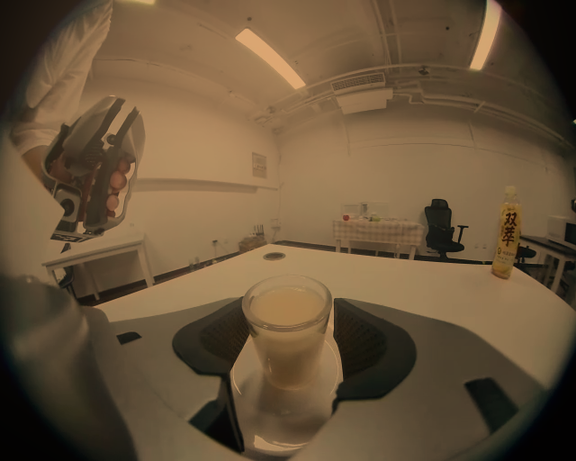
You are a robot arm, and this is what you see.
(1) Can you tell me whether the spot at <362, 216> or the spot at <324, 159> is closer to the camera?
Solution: spot at <362, 216>
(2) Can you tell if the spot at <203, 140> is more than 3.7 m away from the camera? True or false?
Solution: false
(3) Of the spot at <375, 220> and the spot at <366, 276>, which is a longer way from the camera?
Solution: spot at <375, 220>
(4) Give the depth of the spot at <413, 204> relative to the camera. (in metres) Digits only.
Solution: 1.91
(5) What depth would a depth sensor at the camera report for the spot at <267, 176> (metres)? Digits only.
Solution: 3.09
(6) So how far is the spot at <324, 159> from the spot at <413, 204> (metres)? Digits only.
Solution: 1.98
